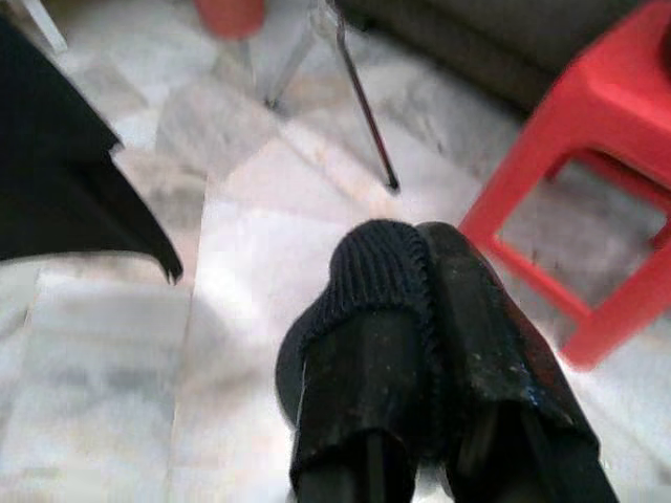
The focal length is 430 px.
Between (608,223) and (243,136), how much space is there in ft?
2.819

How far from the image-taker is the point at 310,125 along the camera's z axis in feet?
3.509

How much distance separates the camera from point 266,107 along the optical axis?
43.54 inches

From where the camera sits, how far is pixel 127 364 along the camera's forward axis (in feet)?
2.499

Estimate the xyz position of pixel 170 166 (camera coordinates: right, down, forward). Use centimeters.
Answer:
(-39.3, -18.8, 100.3)

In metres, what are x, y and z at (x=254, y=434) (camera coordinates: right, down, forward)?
(-0.136, 0.314, 0.700)

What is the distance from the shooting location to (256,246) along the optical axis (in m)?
0.886

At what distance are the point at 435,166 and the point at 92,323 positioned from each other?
79.8cm

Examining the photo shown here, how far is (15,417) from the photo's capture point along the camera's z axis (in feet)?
2.351

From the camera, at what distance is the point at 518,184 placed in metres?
0.635

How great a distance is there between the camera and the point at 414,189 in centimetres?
96.0

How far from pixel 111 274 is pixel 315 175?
1.574 feet

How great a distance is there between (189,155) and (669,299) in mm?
963

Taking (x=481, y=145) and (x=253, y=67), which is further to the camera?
(x=253, y=67)

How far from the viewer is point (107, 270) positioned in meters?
0.861

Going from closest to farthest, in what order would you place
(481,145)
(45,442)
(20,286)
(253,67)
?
(45,442) < (20,286) < (481,145) < (253,67)

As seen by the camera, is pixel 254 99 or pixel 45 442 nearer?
pixel 45 442

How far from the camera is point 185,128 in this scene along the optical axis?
1068mm

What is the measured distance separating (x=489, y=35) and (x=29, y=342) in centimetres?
109.5

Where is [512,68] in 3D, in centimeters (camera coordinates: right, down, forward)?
(38.0, -38.1, 91.1)

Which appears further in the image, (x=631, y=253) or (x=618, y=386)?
(x=631, y=253)

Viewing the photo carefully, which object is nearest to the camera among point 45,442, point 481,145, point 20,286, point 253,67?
point 45,442

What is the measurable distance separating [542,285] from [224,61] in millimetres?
1023
